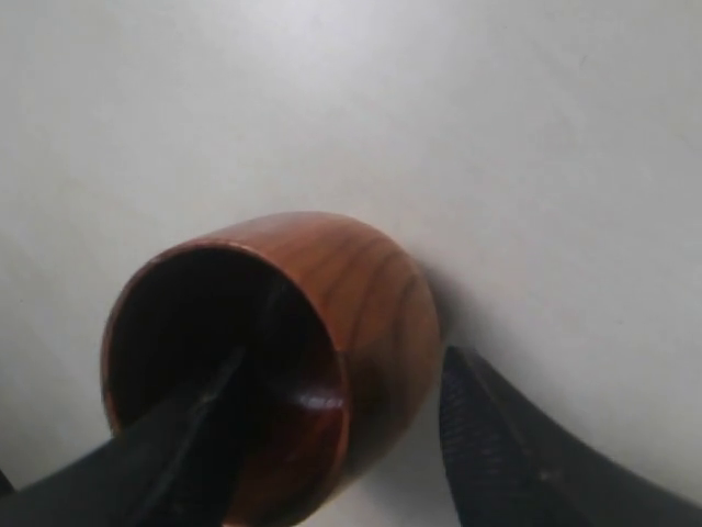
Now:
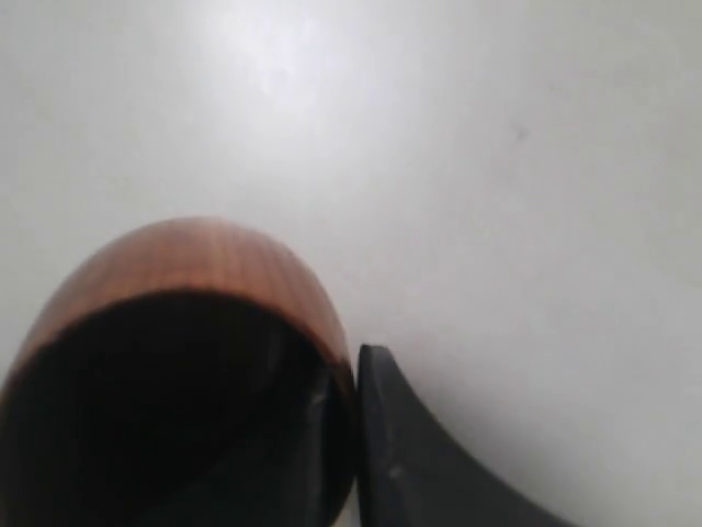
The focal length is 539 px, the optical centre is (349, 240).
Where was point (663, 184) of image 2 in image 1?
out of view
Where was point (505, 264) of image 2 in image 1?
[539, 52]
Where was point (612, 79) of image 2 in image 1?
out of view
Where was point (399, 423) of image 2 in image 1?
on the gripper
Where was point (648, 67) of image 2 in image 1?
out of view
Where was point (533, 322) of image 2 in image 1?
[574, 120]
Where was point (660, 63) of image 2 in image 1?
out of view
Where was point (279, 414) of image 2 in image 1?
on the gripper
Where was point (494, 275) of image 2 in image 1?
[525, 68]
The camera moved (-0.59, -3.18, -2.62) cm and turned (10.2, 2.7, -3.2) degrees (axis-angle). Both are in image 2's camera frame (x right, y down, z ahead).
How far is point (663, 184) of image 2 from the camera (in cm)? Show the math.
Same point in image 1: out of view, so can't triangulate
Estimated depth ~ 18.4 cm
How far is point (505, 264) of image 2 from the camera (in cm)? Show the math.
Same point in image 1: (539, 52)
Lens distortion: small
With the camera's turn undone = (539, 52) rotated by (-10.2, -2.7, 3.2) degrees = (511, 166)
Disparity in y = 166 - 264 = -98 px
Pixels from centre = 166 - 240 = -74 px
Depth = (focal length * move down - pixels from centre * move ahead) / disparity = (539 * (-3.18) - (-74) * (-2.62)) / (-98) = (-1714.02 - 193.88) / (-98) = -1907.9 / (-98) = 19.5 cm
